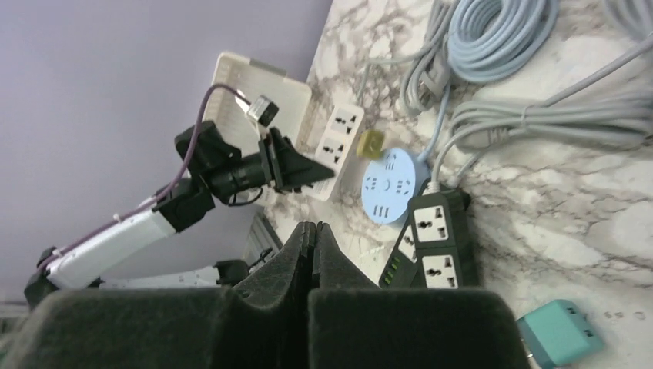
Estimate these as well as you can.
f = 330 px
The scene depth at the bluish coil at (500,35) is 328 millimetres.
The scene depth at point (103,31) is 655 millimetres.
The scene depth at point (477,48) is 352 millimetres.
The scene depth at point (85,240) is 503 millimetres.
